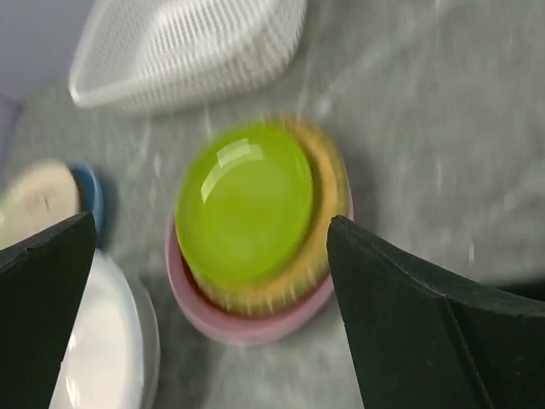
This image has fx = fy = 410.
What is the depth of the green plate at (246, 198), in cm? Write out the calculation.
Actual size ~ 14.7 cm
Edges: (244, 127), (244, 284)
Size in pixels = 284 - 127 = 157 px
Distance from the camera = focal length * actual size / size in pixels = 410 * 14.7 / 157 = 38.4 cm
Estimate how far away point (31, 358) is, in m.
0.10
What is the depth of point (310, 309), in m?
0.30
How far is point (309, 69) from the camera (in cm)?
43.1
